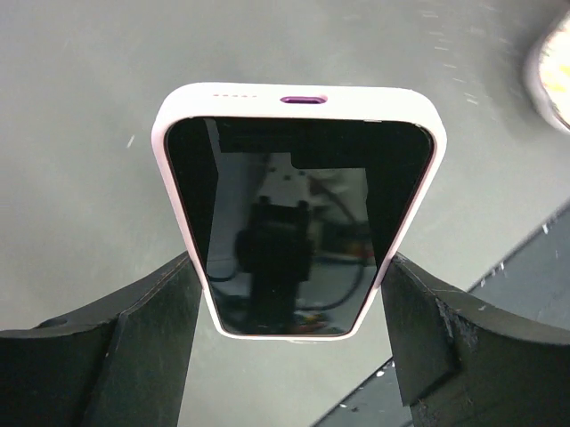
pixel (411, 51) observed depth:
27.9 centimetres
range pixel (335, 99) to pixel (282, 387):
28.8 centimetres
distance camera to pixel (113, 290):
27.3 centimetres
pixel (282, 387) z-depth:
30.5 centimetres
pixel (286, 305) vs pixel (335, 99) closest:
Pixel (335, 99)
